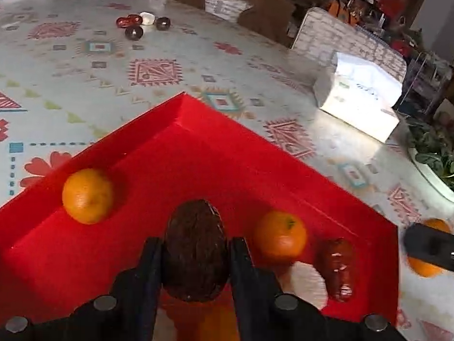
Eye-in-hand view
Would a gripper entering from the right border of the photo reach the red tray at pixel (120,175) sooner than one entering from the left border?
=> No
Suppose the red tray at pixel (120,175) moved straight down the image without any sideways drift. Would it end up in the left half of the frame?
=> Yes
